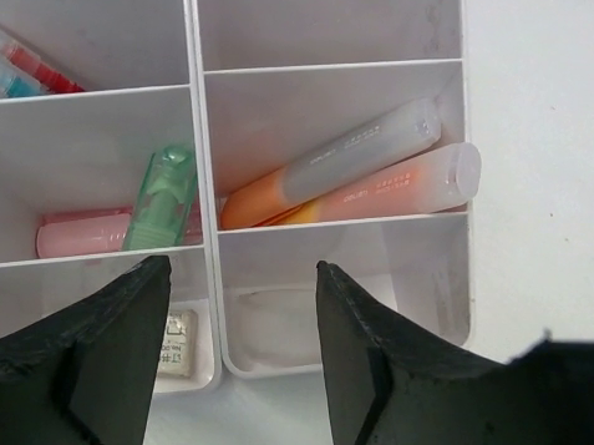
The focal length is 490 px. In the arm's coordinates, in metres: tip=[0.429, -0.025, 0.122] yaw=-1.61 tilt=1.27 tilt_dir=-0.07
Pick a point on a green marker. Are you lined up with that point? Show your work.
Green marker: pixel (162, 195)
Going straight down, the gripper lands at: (231, 329)
Error right in the image ≈ -0.031 m
Error up in the image ≈ 0.045 m
Image right, in the arm's axes = (cos(yaw), sin(yaw)) = (cos(-1.61), sin(-1.61)) = (-0.039, -0.999)
Image up, in the arm's axes = (-sin(yaw), cos(yaw)) = (0.999, -0.039)
Move = error right * image right + error up * image up = -0.031 * (-0.039, -0.999) + 0.045 * (0.999, -0.039) = (0.046, 0.029) m
Goal = tip + move = (0.429, -0.025) + (0.046, 0.029) = (0.475, 0.004) m
Distance to move = sqrt(0.046^2 + 0.029^2) = 0.054 m
Lined up (within 0.02 m)? 0.054 >= 0.02, so no
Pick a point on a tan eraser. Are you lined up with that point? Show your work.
Tan eraser: pixel (182, 344)
Going straight down, the gripper lands at: (231, 329)
Error right in the image ≈ -0.023 m
Error up in the image ≈ -0.009 m
Image right, in the arm's axes = (cos(yaw), sin(yaw)) = (cos(-1.61), sin(-1.61)) = (-0.039, -0.999)
Image up, in the arm's axes = (-sin(yaw), cos(yaw)) = (0.999, -0.039)
Move = error right * image right + error up * image up = -0.023 * (-0.039, -0.999) + (-0.009) * (0.999, -0.039) = (-0.008, 0.023) m
Goal = tip + move = (0.429, -0.025) + (-0.008, 0.023) = (0.421, -0.002) m
Distance to move = sqrt((-0.008)^2 + 0.023^2) = 0.024 m
Lined up (within 0.02 m)? 0.024 >= 0.02, so no
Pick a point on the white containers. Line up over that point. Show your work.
White containers: pixel (194, 77)
Going straight down, the gripper lands at: (231, 329)
Error right in the image ≈ -0.015 m
Error up in the image ≈ 0.061 m
Image right, in the arm's axes = (cos(yaw), sin(yaw)) = (cos(-1.61), sin(-1.61)) = (-0.039, -0.999)
Image up, in the arm's axes = (-sin(yaw), cos(yaw)) = (0.999, -0.039)
Move = error right * image right + error up * image up = -0.015 * (-0.039, -0.999) + 0.061 * (0.999, -0.039) = (0.062, 0.013) m
Goal = tip + move = (0.429, -0.025) + (0.062, 0.013) = (0.491, -0.012) m
Distance to move = sqrt(0.062^2 + 0.013^2) = 0.063 m
Lined up before the move (within 0.02 m)? 0.063 >= 0.02, so no
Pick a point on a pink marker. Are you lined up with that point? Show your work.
Pink marker: pixel (79, 233)
Going straight down, the gripper lands at: (231, 329)
Error right in the image ≈ -0.078 m
Error up in the image ≈ 0.045 m
Image right, in the arm's axes = (cos(yaw), sin(yaw)) = (cos(-1.61), sin(-1.61)) = (-0.039, -0.999)
Image up, in the arm's axes = (-sin(yaw), cos(yaw)) = (0.999, -0.039)
Move = error right * image right + error up * image up = -0.078 * (-0.039, -0.999) + 0.045 * (0.999, -0.039) = (0.048, 0.076) m
Goal = tip + move = (0.429, -0.025) + (0.048, 0.076) = (0.477, 0.051) m
Distance to move = sqrt(0.048^2 + 0.076^2) = 0.090 m
Lined up (within 0.02 m)? 0.090 >= 0.02, so no
